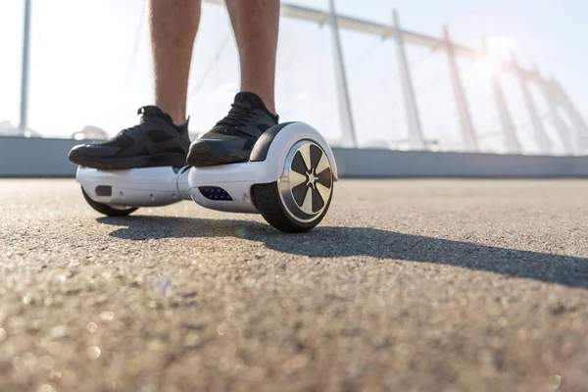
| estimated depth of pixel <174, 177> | 1289 mm. |
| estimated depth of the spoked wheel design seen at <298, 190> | 1128 mm. |
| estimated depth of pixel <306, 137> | 1163 mm. |
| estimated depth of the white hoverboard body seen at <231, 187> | 1142 mm. |
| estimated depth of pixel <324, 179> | 1193 mm. |
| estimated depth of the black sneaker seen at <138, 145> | 1322 mm. |
